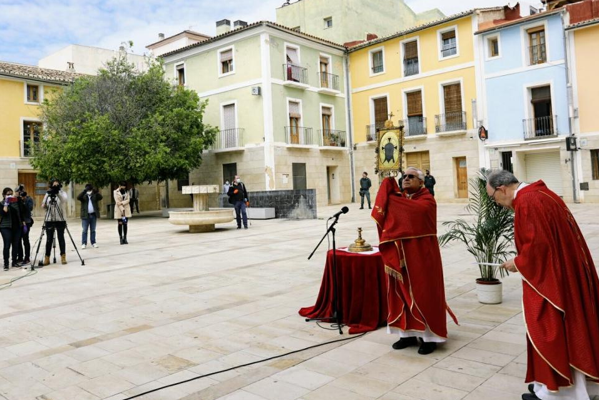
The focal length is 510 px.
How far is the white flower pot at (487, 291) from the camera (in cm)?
557.8
